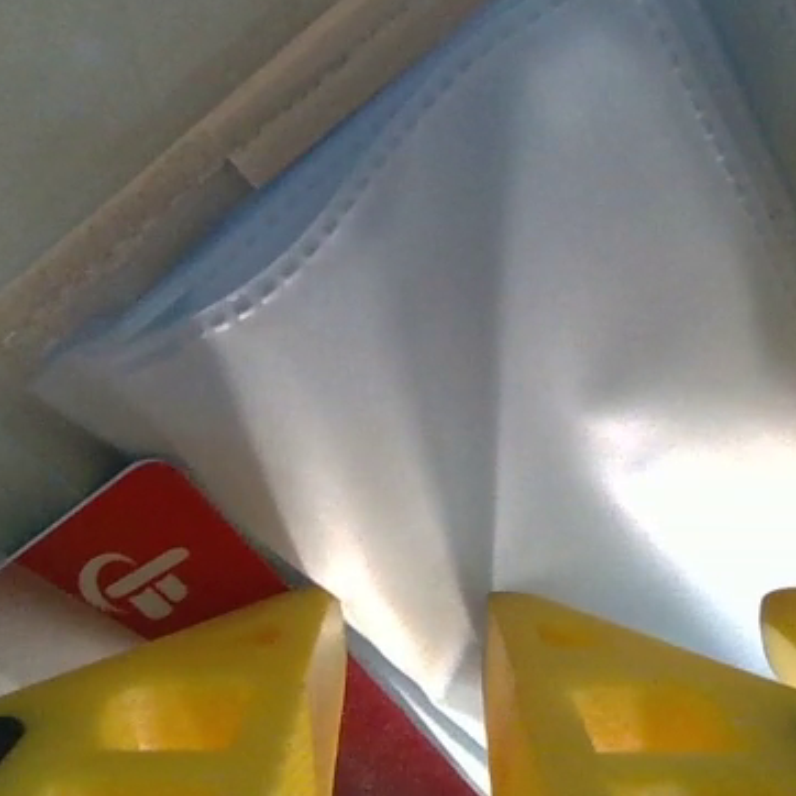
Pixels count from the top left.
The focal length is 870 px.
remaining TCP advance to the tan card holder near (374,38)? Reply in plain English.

Estimated 6mm.

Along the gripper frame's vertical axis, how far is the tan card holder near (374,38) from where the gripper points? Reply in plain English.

It's 61mm up.

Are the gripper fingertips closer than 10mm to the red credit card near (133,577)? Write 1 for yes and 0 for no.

0

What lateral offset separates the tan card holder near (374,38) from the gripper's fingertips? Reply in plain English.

For the tan card holder near (374,38): 3mm left.

